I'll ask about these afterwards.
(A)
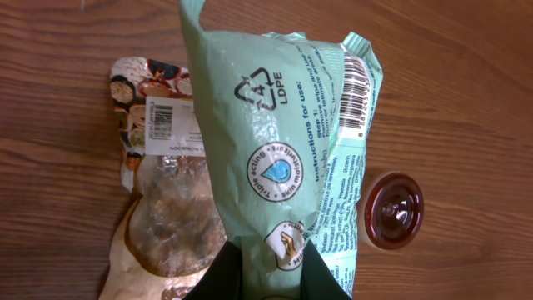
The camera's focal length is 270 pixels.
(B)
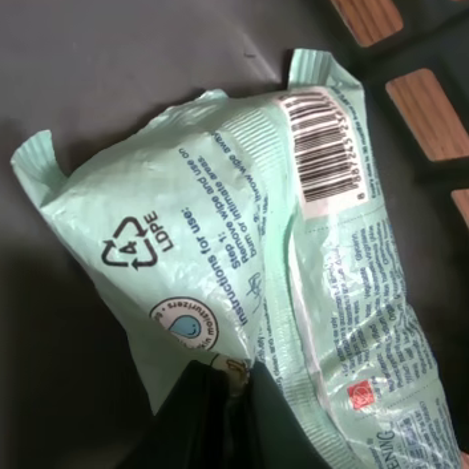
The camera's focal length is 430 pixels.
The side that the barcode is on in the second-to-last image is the right.
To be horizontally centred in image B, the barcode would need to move left.
